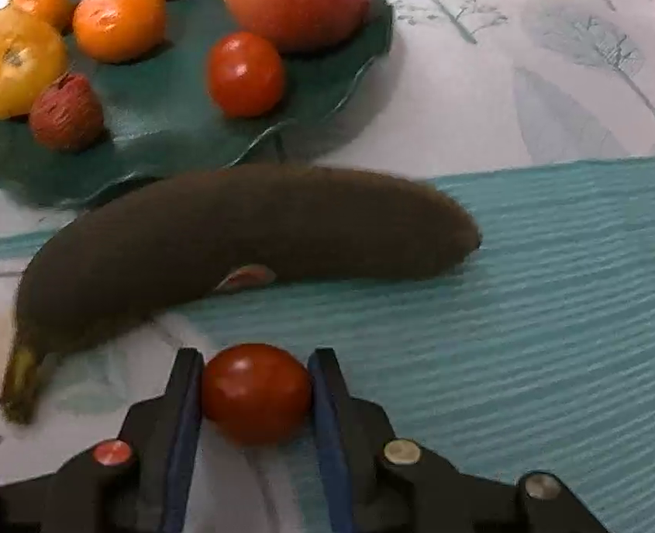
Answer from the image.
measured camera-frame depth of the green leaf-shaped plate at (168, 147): 0.17 m
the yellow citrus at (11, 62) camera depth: 0.15 m
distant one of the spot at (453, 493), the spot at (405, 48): the spot at (405, 48)
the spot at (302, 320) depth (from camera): 0.14 m
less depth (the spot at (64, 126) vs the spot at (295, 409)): the spot at (295, 409)
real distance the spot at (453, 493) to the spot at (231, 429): 0.06 m
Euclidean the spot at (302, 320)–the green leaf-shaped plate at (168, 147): 0.08 m
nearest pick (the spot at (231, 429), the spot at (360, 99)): the spot at (231, 429)
